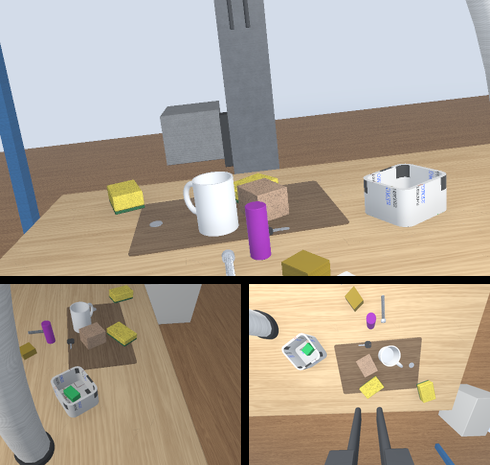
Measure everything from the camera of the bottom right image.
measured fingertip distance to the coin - 0.371 metres
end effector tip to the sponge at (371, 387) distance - 0.307 metres
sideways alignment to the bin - 0.287 metres to the left
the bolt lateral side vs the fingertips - right
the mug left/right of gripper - right
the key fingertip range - 0.334 metres
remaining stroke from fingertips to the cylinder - 0.252 metres
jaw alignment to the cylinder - 0.009 metres to the right; 0.153 metres up
